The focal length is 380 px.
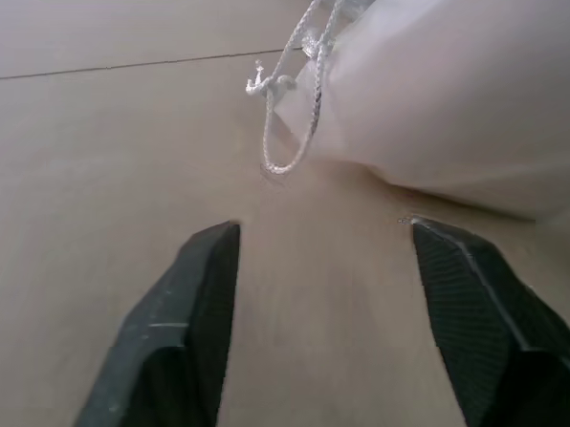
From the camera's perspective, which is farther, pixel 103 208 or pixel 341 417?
pixel 103 208

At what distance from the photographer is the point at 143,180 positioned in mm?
160

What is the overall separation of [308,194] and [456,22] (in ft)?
0.282

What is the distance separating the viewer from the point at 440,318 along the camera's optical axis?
86mm

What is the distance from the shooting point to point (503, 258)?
0.238ft

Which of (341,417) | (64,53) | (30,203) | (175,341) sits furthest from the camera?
(64,53)

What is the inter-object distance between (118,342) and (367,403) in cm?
7.6

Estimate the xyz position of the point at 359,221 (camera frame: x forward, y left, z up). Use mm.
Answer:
(164, -32, -3)

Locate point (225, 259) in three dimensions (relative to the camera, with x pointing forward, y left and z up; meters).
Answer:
(0.080, 0.013, -0.010)

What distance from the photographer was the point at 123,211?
14.7 centimetres

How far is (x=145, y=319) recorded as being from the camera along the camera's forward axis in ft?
0.207

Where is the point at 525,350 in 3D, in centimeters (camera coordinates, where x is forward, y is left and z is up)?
(5.7, -3.7, -2.1)

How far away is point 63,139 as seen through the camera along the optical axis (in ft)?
0.551

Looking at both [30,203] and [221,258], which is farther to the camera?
[30,203]

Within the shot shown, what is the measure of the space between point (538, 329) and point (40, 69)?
241mm

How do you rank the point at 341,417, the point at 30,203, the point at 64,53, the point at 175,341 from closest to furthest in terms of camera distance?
1. the point at 175,341
2. the point at 341,417
3. the point at 30,203
4. the point at 64,53

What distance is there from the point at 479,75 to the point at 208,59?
0.556 ft

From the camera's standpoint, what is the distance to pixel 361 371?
0.115 meters

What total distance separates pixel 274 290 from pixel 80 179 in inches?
3.64

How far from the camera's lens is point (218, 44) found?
25.2cm

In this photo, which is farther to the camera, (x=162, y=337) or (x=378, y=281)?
(x=378, y=281)

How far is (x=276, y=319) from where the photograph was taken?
0.405 feet

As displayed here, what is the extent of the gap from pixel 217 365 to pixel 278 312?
55 millimetres
